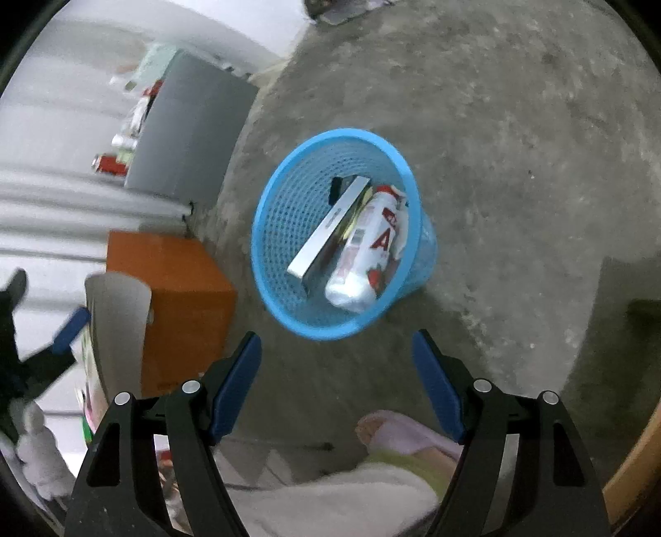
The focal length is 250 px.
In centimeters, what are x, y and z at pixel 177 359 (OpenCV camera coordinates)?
(-46.0, 26.0, 59.9)

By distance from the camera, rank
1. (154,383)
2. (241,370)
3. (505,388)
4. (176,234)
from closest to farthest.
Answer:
(241,370) → (505,388) → (154,383) → (176,234)

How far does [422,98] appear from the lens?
43.3 cm

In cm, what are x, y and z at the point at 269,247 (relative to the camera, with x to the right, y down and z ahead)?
(-9.3, -3.1, 34.6)

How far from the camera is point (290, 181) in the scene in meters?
0.35

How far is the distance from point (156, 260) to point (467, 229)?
80.7 centimetres

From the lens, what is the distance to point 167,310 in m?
0.54

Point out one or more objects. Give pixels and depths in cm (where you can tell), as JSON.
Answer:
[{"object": "blue mesh wastebasket", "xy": [284, 215]}, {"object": "white cable box", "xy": [326, 232]}, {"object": "white drink bottle", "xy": [364, 255]}, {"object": "orange cabinet", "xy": [182, 305], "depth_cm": 57.3}]

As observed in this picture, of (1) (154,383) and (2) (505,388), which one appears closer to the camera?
(2) (505,388)

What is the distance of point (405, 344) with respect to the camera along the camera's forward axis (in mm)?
435

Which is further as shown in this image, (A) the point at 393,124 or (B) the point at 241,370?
(A) the point at 393,124

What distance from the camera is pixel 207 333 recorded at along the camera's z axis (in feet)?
2.19

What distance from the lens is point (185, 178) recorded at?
0.76m

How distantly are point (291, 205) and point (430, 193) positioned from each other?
0.25 m

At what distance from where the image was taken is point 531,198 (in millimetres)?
311

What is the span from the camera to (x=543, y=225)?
0.982 feet

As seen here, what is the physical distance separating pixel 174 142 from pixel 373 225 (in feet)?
2.65

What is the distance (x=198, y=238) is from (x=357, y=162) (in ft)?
2.95
